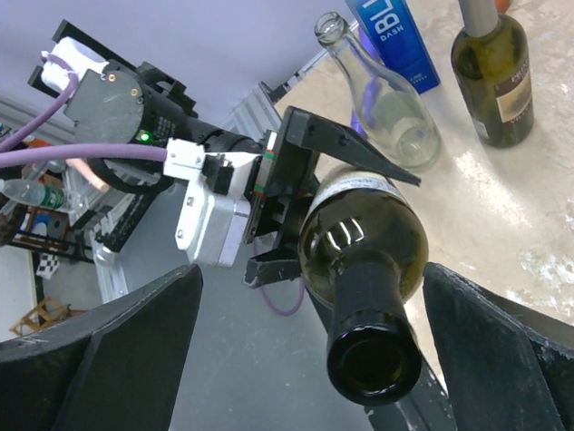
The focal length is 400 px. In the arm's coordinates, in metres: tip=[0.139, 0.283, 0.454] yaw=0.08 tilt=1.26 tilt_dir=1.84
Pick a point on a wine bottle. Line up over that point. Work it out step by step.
Wine bottle: at (363, 247)
Where the gripper would land: (486, 357)
Offset right in the image ≈ 0.005 m (measured parallel to the ground, though from here the point appears left of the landing spot)
Offset up in the image ≈ 0.030 m
Image right, in the arm's axes = (cos(yaw), sin(yaw)) = (cos(0.08), sin(0.08)) = (0.997, 0.080)
Image up, in the arm's axes = (-sin(yaw), cos(yaw)) = (-0.080, 0.997)
Move = offset right · image right + offset up · image up = 0.005 · (0.997, 0.080) + 0.030 · (-0.080, 0.997) = (0.003, 0.030) m
Target = tip + move = (0.139, 0.283) + (0.003, 0.030) = (0.142, 0.313) m
Distance to move = √(0.003² + 0.030²) = 0.030 m
Already lined up (within 0.02 m)? 0.030 ≥ 0.02, so no
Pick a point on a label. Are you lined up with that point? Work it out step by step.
Label: at (512, 90)
Where the gripper would land: (486, 357)
Offset right in the image ≈ 0.093 m
Offset up in the image ≈ 0.261 m
Image right, in the arm's axes = (cos(yaw), sin(yaw)) = (cos(0.08), sin(0.08)) = (0.997, 0.080)
Image up, in the arm's axes = (-sin(yaw), cos(yaw)) = (-0.080, 0.997)
Move = offset right · image right + offset up · image up = 0.093 · (0.997, 0.080) + 0.261 · (-0.080, 0.997) = (0.072, 0.268) m
Target = tip + move = (0.139, 0.283) + (0.072, 0.268) = (0.211, 0.551) m
Distance to move = √(0.072² + 0.268²) = 0.278 m
Lined up (within 0.02 m)? 0.278 ≥ 0.02, so no
